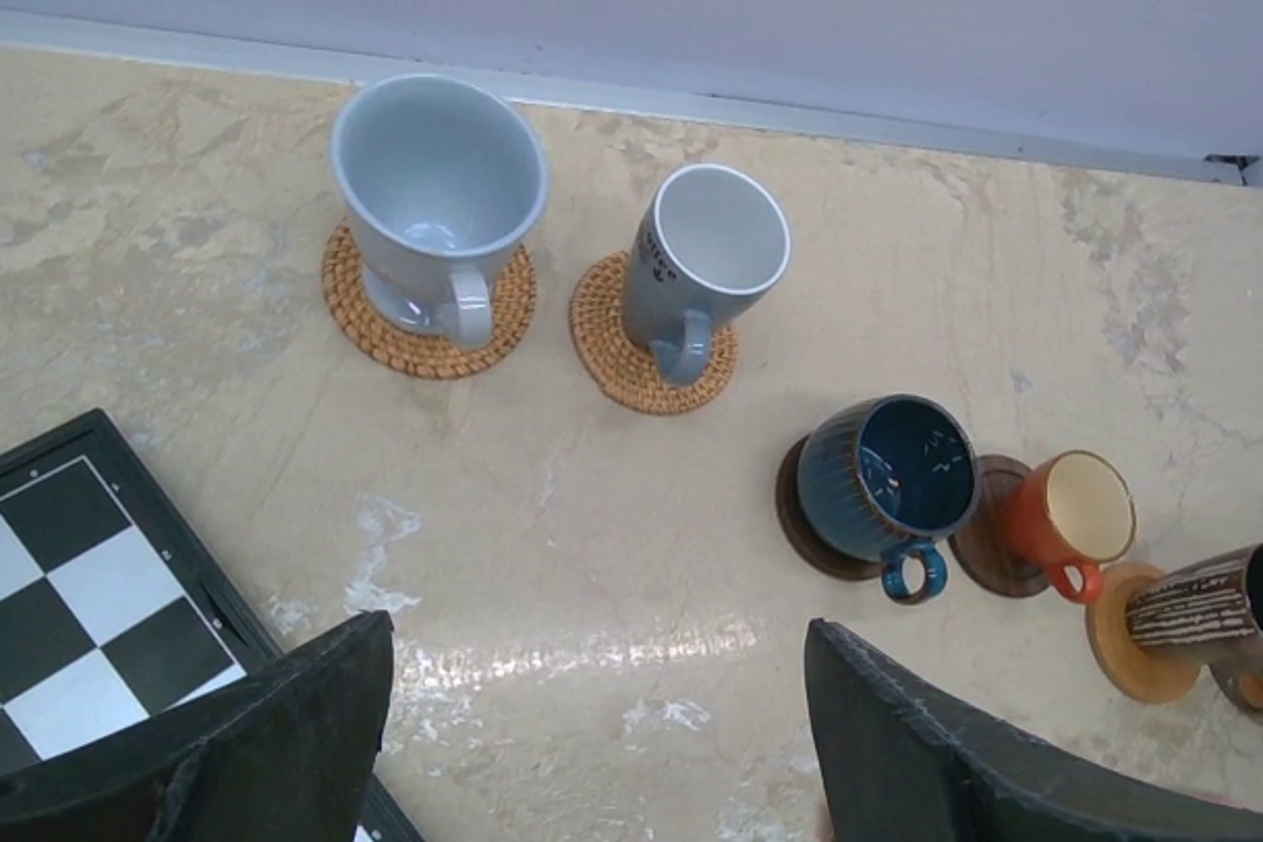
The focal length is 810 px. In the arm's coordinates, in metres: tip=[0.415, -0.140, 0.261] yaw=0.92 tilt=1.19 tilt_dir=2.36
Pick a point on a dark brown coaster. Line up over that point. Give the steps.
Dark brown coaster: pixel (994, 569)
Spot straight below the gripper: (457, 721)
Gap right in the picture ≈ 0.309 m
Gap up in the picture ≈ 0.093 m
Picture right, in the arm's axes = (cos(yaw), sin(yaw)) = (cos(0.92), sin(0.92)) = (0.606, 0.796)
Picture up, in the arm's axes = (-sin(yaw), cos(yaw)) = (-0.796, 0.606)
Move = gap right · picture right + gap up · picture up = 0.309 · (0.606, 0.796) + 0.093 · (-0.796, 0.606) = (0.113, 0.302) m
Target = tip + move = (0.415, -0.140) + (0.113, 0.302) = (0.528, 0.162) m
Length of the move = √(0.113² + 0.302²) = 0.322 m
Lined up to begin with (within 0.02 m)? 0.322 ≥ 0.02, so no
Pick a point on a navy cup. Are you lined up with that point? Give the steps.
Navy cup: pixel (888, 475)
Spot straight below the gripper: (457, 721)
Gap right in the picture ≈ 0.231 m
Gap up in the picture ≈ 0.138 m
Picture right, in the arm's axes = (cos(yaw), sin(yaw)) = (cos(0.92), sin(0.92)) = (0.606, 0.796)
Picture up, in the arm's axes = (-sin(yaw), cos(yaw)) = (-0.796, 0.606)
Move = gap right · picture right + gap up · picture up = 0.231 · (0.606, 0.796) + 0.138 · (-0.796, 0.606) = (0.030, 0.268) m
Target = tip + move = (0.415, -0.140) + (0.030, 0.268) = (0.445, 0.128) m
Length of the move = √(0.030² + 0.268²) = 0.270 m
Lined up (within 0.02 m)? 0.270 ≥ 0.02, so no
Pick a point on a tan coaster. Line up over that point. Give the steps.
Tan coaster: pixel (432, 357)
Spot straight below the gripper: (457, 721)
Gap right in the picture ≈ -0.025 m
Gap up in the picture ≈ 0.175 m
Picture right, in the arm's axes = (cos(yaw), sin(yaw)) = (cos(0.92), sin(0.92)) = (0.606, 0.796)
Picture up, in the arm's axes = (-sin(yaw), cos(yaw)) = (-0.796, 0.606)
Move = gap right · picture right + gap up · picture up = -0.025 · (0.606, 0.796) + 0.175 · (-0.796, 0.606) = (-0.154, 0.086) m
Target = tip + move = (0.415, -0.140) + (-0.154, 0.086) = (0.261, -0.054) m
Length of the move = √((-0.154)² + 0.086²) = 0.176 m
Lined up to begin with (within 0.02 m)? 0.176 ≥ 0.02, so no
